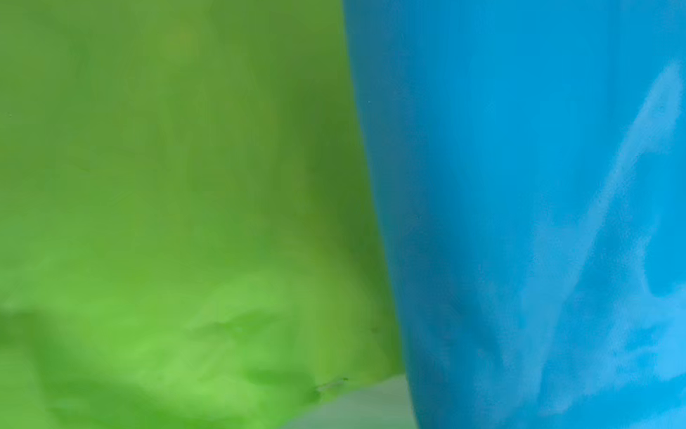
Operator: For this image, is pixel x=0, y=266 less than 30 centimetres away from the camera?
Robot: yes
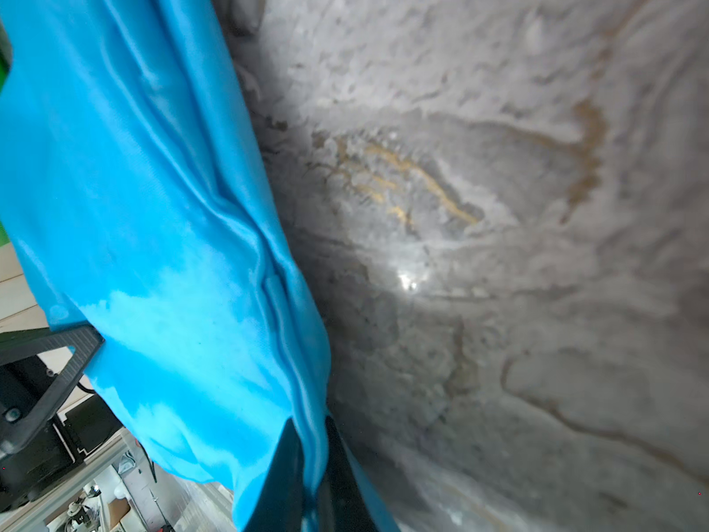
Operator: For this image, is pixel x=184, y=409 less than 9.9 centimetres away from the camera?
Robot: no
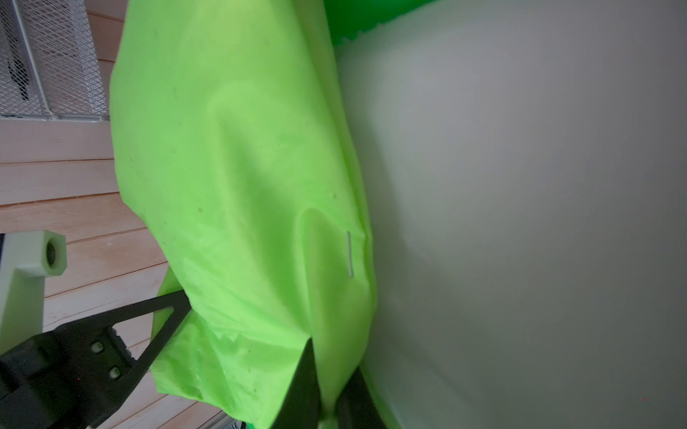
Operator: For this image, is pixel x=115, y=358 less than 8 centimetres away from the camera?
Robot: no
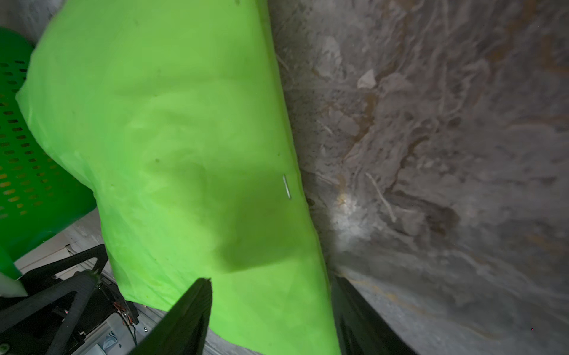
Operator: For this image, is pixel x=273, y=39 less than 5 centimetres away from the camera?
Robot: no
